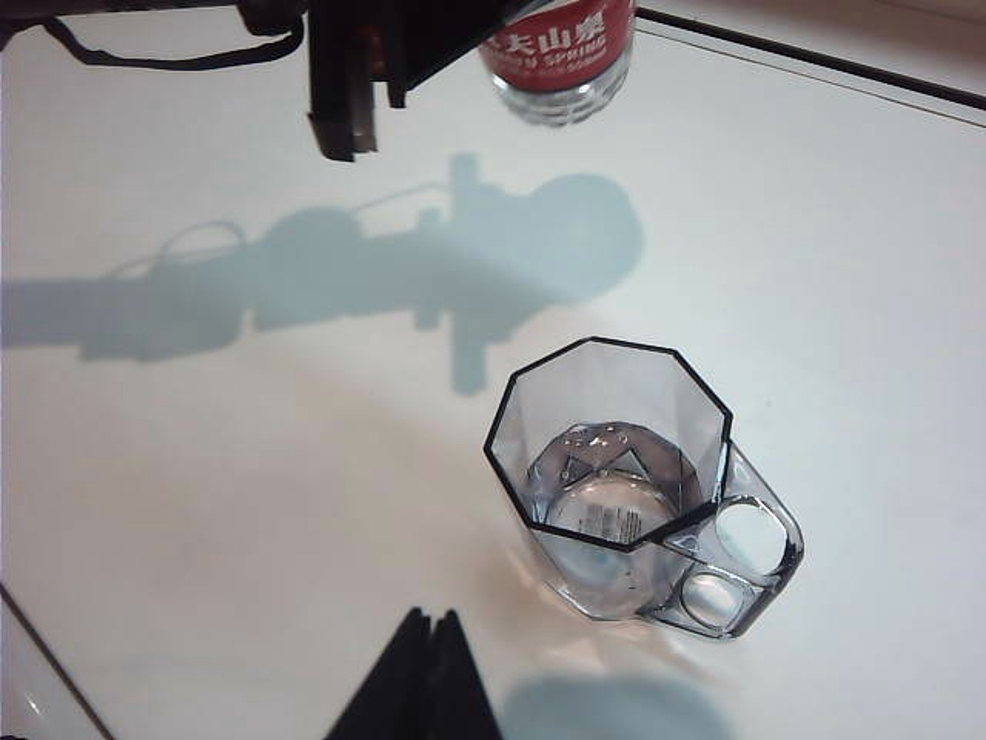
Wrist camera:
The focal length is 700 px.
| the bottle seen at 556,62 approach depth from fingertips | 20.6 centimetres. |
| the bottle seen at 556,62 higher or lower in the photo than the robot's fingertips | Higher. |
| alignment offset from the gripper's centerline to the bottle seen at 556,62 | 2.4 centimetres right and 4.4 centimetres up. |
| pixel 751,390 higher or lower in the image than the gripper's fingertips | Higher. |
